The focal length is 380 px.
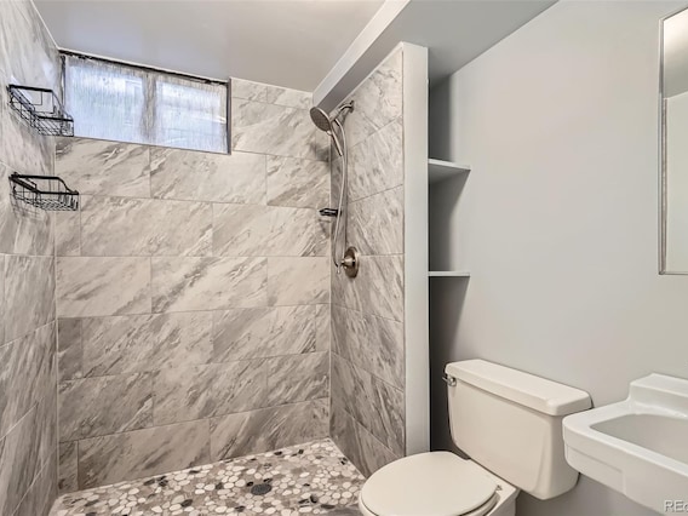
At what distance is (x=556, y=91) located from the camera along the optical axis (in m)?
1.39

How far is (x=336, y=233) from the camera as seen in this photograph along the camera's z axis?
2373mm

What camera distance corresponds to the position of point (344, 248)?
7.51 feet

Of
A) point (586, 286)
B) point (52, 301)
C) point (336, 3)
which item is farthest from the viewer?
point (52, 301)

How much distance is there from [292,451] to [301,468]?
0.69 feet

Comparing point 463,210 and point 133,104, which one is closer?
point 463,210

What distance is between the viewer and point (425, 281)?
1.73m

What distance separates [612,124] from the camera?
1209 millimetres

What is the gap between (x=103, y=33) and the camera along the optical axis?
1.88 meters

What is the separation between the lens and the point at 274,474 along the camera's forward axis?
2.15 metres

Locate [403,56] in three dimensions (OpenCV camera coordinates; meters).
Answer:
(0.26, -0.89, 1.68)

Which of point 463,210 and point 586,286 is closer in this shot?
point 586,286

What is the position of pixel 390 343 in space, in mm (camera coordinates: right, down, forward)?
(219, 399, 1786)

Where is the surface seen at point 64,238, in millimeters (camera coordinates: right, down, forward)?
(-1411, -101, 1987)

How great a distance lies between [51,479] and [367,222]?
1.96m

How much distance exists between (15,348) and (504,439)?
1801 mm

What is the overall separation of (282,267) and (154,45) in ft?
4.44

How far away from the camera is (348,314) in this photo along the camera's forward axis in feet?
7.41

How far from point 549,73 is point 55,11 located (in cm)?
208

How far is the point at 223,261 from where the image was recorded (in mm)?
2293

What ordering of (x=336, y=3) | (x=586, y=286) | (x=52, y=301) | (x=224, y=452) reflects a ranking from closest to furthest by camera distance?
(x=586, y=286)
(x=336, y=3)
(x=52, y=301)
(x=224, y=452)

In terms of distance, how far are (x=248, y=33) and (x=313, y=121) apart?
0.62m

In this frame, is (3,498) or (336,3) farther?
(336,3)
